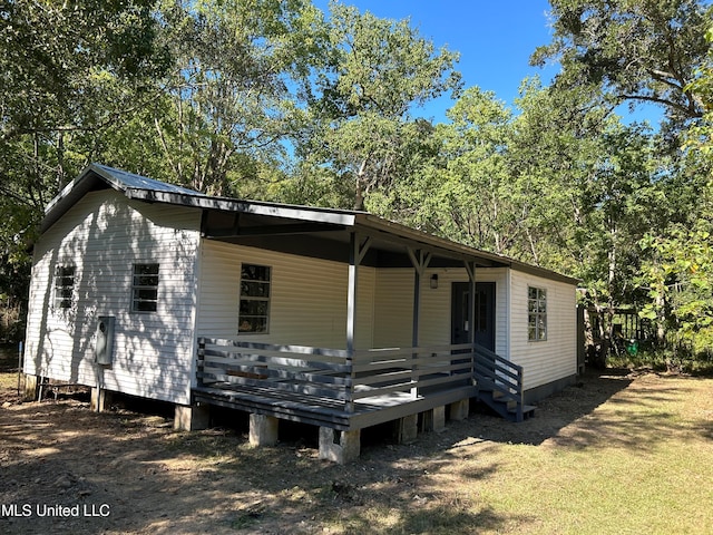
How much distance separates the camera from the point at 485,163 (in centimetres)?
1788

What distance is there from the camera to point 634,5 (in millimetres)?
13227

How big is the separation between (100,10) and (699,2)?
14.2 meters

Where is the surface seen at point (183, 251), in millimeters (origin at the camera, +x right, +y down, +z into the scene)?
(-2669, -249, 7852)

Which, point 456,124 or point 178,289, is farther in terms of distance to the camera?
point 456,124

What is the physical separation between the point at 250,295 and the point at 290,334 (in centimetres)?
128

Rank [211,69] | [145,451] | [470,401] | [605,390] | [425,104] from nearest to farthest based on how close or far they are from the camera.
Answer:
[145,451] → [470,401] → [605,390] → [211,69] → [425,104]

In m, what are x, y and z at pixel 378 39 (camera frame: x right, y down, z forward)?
(1.09, -11.39, 25.48)

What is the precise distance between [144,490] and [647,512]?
4.93 metres

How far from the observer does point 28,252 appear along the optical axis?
434 inches

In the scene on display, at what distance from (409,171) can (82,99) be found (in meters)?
14.6

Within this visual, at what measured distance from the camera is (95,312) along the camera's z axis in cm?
893

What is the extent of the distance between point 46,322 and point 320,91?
766 inches

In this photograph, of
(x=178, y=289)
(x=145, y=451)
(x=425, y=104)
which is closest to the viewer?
(x=145, y=451)

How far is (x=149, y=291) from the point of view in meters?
8.38

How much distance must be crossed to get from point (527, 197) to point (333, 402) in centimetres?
1225

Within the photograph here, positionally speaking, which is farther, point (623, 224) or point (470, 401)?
point (623, 224)

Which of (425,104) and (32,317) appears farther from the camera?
(425,104)

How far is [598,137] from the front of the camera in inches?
631

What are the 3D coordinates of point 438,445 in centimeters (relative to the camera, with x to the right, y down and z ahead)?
(115, 249, 714)

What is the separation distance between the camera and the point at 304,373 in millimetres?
6445

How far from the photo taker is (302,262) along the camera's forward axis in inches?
380

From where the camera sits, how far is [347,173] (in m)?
24.8
